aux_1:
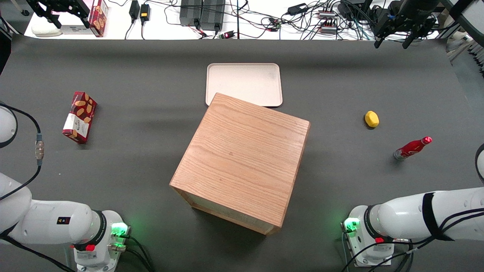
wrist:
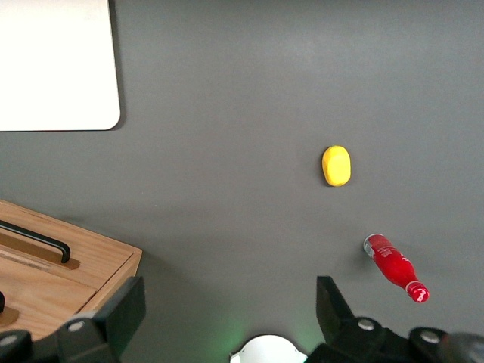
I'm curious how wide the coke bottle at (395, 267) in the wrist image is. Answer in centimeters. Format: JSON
{"estimate_cm": 5.1}

